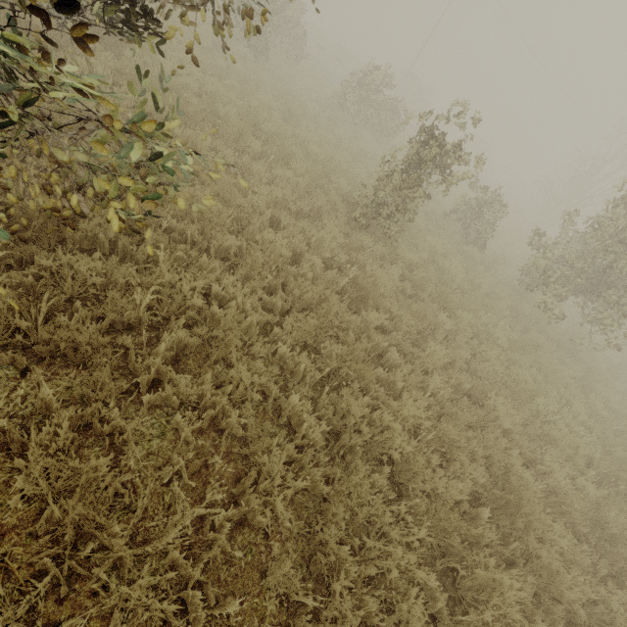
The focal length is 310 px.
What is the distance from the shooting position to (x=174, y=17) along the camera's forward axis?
11547 millimetres

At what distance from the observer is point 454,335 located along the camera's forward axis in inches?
257

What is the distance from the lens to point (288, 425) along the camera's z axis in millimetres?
3717

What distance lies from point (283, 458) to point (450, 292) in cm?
583

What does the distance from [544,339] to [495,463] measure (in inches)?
218

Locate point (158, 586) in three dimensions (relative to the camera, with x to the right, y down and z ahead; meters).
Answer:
(-1.16, 2.03, 2.34)

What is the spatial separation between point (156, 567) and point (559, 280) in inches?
414

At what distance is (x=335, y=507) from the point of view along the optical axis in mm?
3113

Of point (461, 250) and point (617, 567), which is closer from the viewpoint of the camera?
point (617, 567)

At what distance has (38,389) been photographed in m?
2.73

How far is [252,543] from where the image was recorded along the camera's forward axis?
280 cm

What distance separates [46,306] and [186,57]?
960 centimetres

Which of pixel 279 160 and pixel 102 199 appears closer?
pixel 102 199

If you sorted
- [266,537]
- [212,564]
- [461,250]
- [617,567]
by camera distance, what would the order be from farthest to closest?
1. [461,250]
2. [617,567]
3. [266,537]
4. [212,564]

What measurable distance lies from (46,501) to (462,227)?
1341cm

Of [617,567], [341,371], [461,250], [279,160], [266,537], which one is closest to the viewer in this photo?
[266,537]

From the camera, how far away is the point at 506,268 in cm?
1262

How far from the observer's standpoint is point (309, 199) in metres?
7.18

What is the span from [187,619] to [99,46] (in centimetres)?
1021

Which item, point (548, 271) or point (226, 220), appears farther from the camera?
point (548, 271)

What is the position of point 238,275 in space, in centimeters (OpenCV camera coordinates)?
(-106, -53, 444)

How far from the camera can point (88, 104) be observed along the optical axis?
488 centimetres
